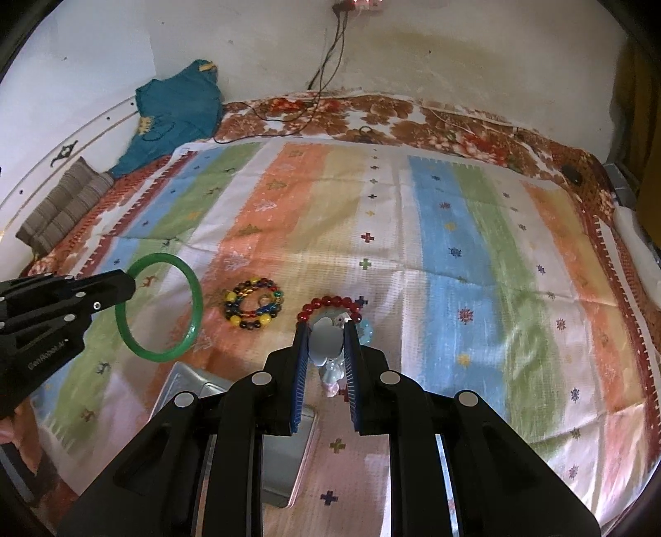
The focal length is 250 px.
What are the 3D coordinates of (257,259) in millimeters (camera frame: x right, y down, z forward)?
(-108, -16, 367)

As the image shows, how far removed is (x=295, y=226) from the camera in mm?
407

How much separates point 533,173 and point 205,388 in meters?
0.923

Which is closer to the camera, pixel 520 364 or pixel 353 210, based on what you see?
pixel 520 364

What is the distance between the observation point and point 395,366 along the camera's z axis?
0.255 m

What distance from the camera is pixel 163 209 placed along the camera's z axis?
1.530ft

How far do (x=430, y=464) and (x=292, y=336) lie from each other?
0.258 meters

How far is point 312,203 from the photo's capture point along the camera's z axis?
0.447 metres

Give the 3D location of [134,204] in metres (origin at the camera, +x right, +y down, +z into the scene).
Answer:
(-0.508, -0.170, 0.499)

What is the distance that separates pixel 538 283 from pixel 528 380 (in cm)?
18.1

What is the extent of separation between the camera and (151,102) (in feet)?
2.310

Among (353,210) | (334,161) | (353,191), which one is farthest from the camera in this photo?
(334,161)

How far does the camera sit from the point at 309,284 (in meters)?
0.335

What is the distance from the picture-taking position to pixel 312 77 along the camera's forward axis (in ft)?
2.466

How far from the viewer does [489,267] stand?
0.343m

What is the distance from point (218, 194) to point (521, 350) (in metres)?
0.595

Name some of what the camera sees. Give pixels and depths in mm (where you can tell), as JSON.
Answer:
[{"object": "pale pink-and-white bead bracelet", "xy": [329, 347]}, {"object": "red bead bracelet", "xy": [331, 304]}, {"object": "silver metal tray", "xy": [285, 467], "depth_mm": 186}, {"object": "multicoloured bead bracelet", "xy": [253, 305]}]

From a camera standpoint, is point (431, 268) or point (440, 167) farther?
point (440, 167)
